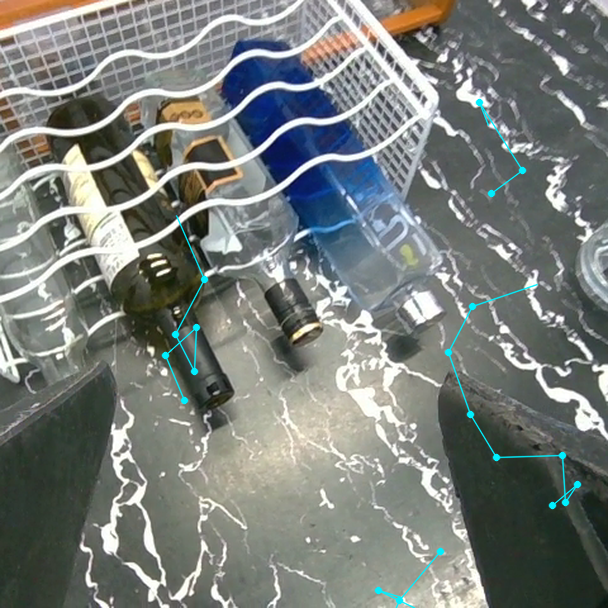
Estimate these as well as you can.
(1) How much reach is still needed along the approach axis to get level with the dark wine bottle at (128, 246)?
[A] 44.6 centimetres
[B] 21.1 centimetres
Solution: [B]
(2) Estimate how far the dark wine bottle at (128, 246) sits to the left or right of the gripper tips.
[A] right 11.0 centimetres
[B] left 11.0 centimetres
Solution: [B]
